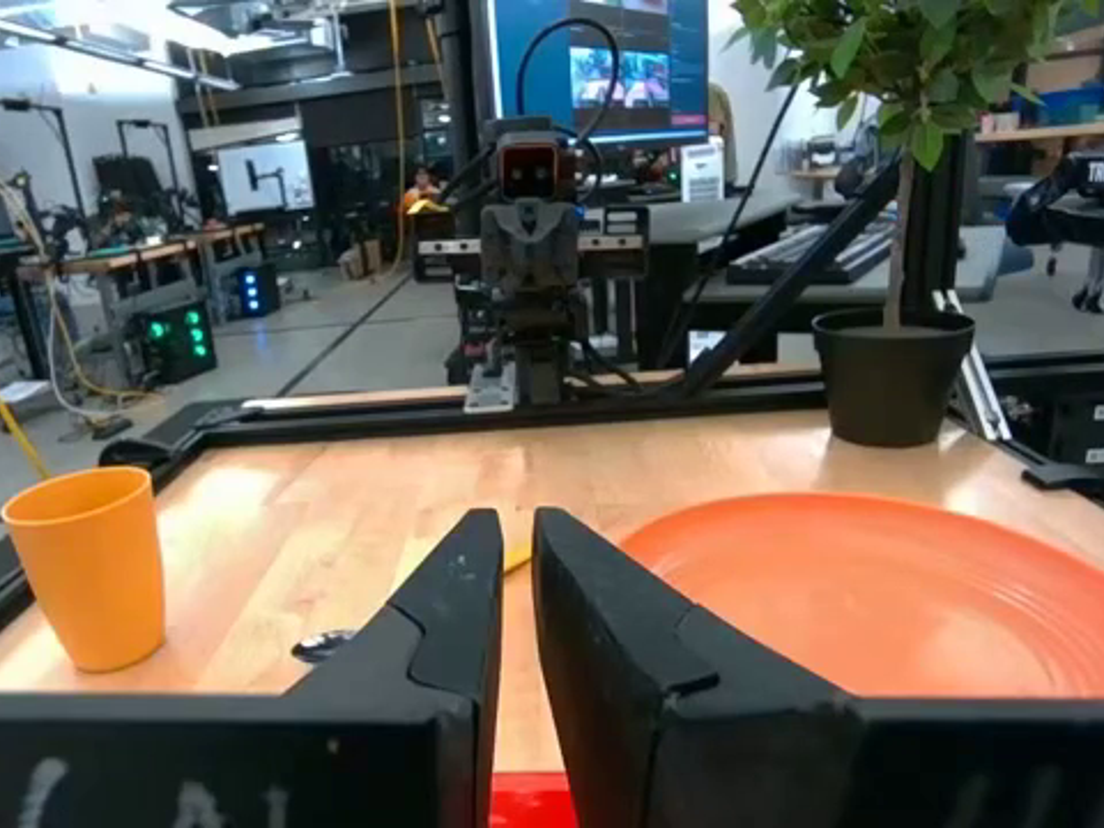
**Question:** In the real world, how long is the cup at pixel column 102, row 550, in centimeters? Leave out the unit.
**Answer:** 11.9

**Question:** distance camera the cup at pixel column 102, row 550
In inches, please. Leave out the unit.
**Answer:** 16.0

